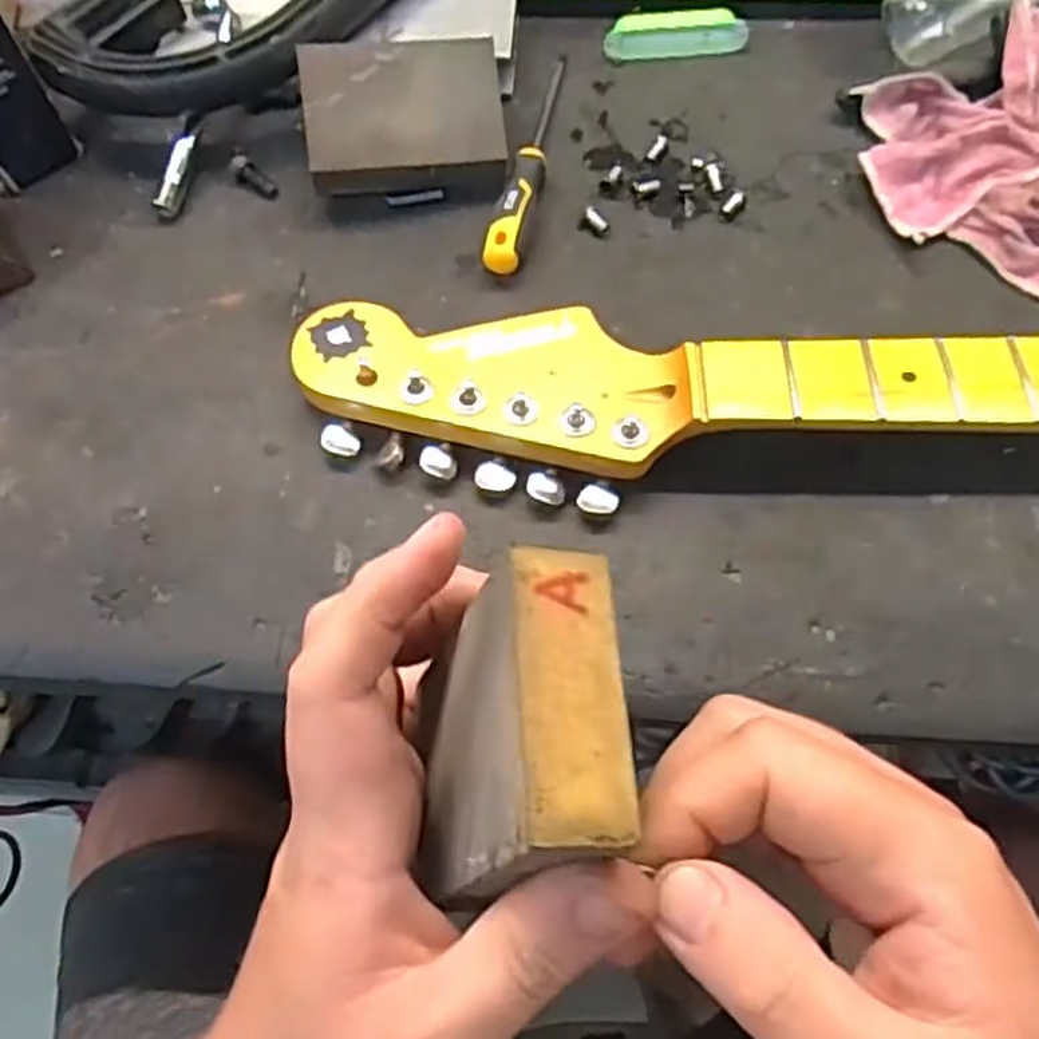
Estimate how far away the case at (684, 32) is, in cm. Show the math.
Edges: (603, 41), (749, 30)
Physical span across the view ~ 8.5 cm
Apparent span = sqrt((749 - 603)**2 + (41 - 30)**2) = 146 px
Focal length ~ 910 px
Distance = focal length * physical span / apparent span = 910 * 8.5 / 146 = 53.0 cm
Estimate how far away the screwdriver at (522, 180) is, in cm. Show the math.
Edges: (557, 59), (494, 277)
Physical span across the view ~ 12.0 cm
Apparent span = sqrt((557 - 494)**2 + (277 - 59)**2) = 227 px
Distance = focal length * physical span / apparent span = 910 * 12.0 / 227 = 48.1 cm
